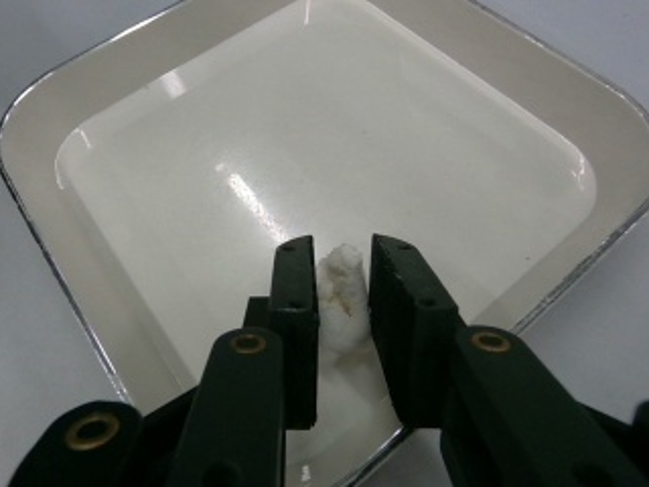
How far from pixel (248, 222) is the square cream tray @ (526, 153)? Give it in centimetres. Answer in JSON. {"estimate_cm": 9}
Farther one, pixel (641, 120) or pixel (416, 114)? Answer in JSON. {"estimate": "pixel (416, 114)"}
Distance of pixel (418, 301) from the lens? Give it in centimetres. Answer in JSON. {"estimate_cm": 7}
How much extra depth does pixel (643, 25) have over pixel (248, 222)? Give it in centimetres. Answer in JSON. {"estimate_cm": 3}
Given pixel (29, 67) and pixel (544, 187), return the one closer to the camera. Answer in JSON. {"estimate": "pixel (544, 187)"}
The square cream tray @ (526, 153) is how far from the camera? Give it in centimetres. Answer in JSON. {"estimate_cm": 14}
